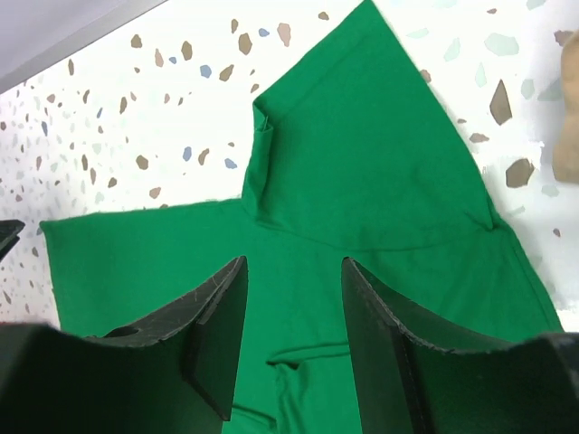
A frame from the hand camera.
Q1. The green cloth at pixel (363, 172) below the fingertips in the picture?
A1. No.

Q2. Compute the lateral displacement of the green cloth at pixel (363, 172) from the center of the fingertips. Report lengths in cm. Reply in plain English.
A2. The horizontal offset in the image from the tool tip to the green cloth at pixel (363, 172) is 5.2 centimetres to the right.

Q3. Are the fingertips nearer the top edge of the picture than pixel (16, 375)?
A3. Yes.

